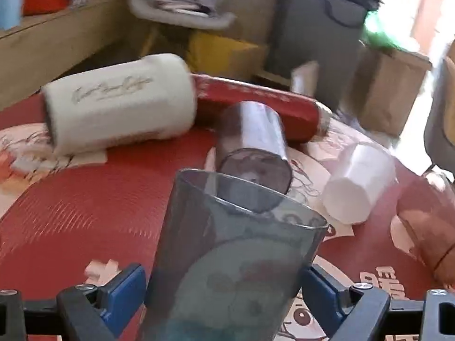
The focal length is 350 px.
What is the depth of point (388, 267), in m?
0.270
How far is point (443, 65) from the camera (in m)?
0.697
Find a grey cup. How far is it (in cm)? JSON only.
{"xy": [228, 282], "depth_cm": 11.7}
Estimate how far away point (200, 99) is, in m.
0.379
